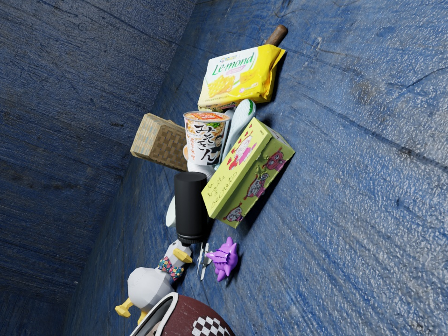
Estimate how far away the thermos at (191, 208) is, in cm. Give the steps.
Edges: (190, 171), (192, 243)
Actual size across the line of sight ≈ 19.2 cm
Apparent size = √((192 - 190)² + (243 - 171)²) = 72 px
Focal length ≈ 430 px
Depth = focal length × actual size / apparent size = 430 × 19.2 / 72 = 114.7 cm
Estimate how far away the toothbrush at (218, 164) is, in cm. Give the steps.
Edges: (222, 155), (214, 170)
Actual size across the line of sight ≈ 4.6 cm
Apparent size = √((222 - 214)² + (170 - 155)²) = 17 px
Depth = focal length × actual size / apparent size = 430 × 4.6 / 17 = 116.4 cm
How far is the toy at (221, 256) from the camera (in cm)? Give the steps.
Edges: (230, 236), (218, 281)
Actual size across the line of sight ≈ 10.2 cm
Apparent size = √((230 - 218)² + (281 - 236)²) = 47 px
Depth = focal length × actual size / apparent size = 430 × 10.2 / 47 = 93.3 cm
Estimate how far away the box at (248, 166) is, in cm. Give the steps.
Edges: (276, 131), (214, 218)
Actual size across the line of sight ≈ 23.5 cm
Apparent size = √((276 - 214)² + (218 - 131)²) = 107 px
Depth = focal length × actual size / apparent size = 430 × 23.5 / 107 = 94.4 cm
